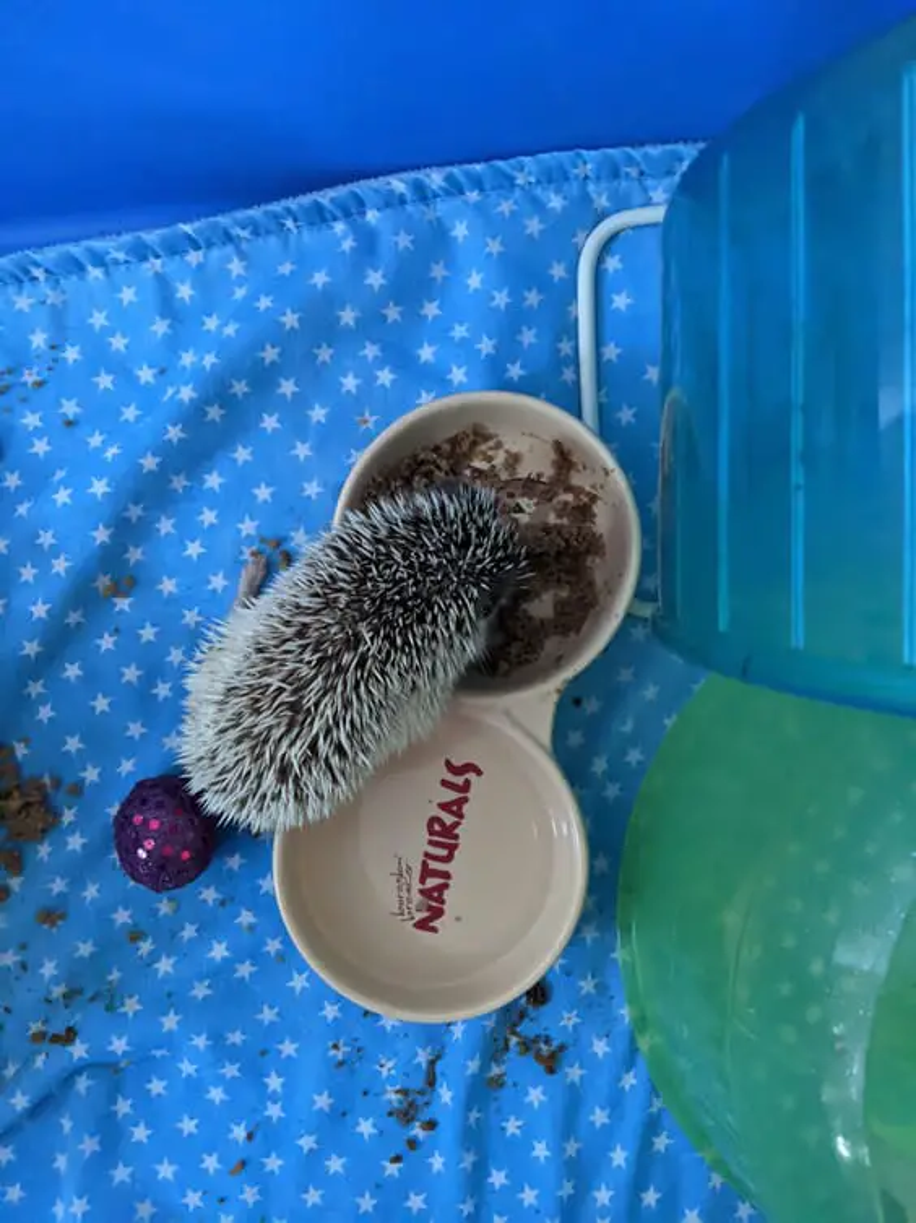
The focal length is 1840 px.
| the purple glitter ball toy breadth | 3.9 cm |
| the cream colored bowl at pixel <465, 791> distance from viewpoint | 65.0 cm |
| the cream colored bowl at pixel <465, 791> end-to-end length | 21.9 cm |
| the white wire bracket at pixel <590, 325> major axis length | 14.0 cm |
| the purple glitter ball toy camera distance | 63.5 cm |
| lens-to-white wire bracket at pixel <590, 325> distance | 65.5 cm |
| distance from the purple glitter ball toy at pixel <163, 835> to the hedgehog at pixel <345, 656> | 10.9 cm |
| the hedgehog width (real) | 7.7 cm |
